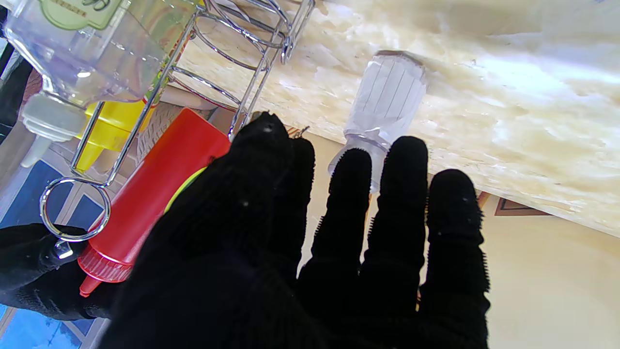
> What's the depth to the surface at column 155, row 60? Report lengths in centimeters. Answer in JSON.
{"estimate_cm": 14.0}
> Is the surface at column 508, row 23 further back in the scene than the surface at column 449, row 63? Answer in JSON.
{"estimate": false}
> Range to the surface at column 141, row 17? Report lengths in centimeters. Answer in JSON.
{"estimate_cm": 11.9}
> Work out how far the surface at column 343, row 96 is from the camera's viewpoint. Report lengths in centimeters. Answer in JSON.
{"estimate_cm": 27.2}
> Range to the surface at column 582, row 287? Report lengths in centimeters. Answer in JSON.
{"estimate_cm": 32.4}
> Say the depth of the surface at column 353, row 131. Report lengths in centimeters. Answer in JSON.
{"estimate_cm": 17.3}
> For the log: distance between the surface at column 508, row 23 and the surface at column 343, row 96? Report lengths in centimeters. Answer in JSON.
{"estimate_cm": 16.3}
